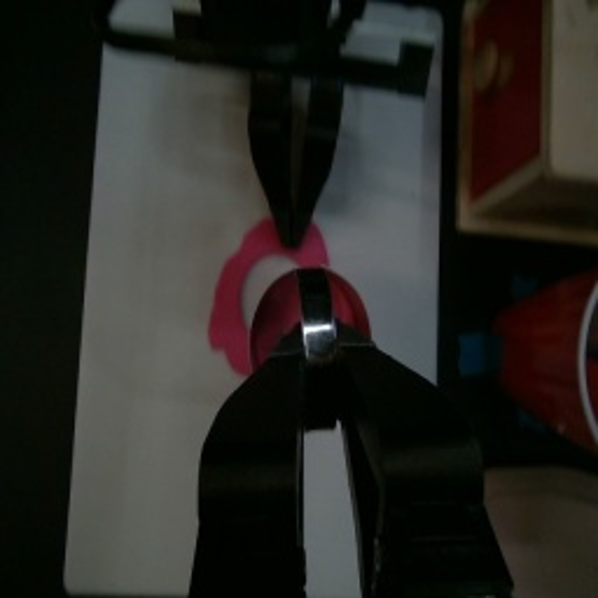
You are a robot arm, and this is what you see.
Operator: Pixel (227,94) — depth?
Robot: about 31 cm
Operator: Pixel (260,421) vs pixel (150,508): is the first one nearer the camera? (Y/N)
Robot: Y
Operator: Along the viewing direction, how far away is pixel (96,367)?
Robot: about 28 cm
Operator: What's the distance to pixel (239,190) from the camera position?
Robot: about 31 cm
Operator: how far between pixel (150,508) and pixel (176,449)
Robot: about 4 cm
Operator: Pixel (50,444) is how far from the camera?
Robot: about 28 cm
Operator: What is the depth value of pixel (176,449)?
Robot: about 28 cm
